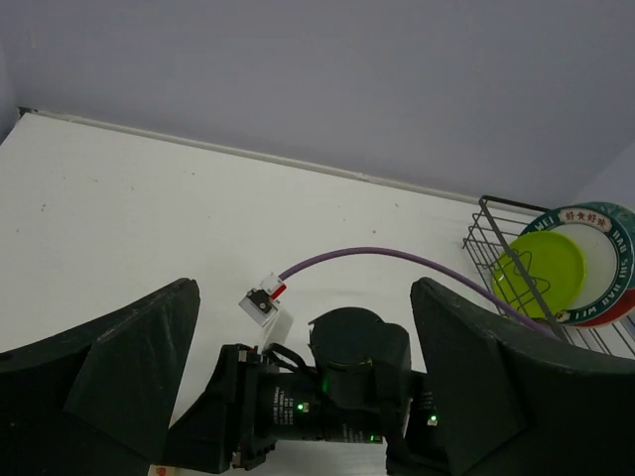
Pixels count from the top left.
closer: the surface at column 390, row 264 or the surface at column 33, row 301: The surface at column 33, row 301
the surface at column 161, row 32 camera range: 58.7 centimetres
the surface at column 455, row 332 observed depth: 10.6 centimetres
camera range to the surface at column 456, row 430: 10.6 centimetres
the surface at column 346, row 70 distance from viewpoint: 66.5 centimetres
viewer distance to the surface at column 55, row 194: 51.7 centimetres
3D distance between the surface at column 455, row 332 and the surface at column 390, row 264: 54.6 centimetres
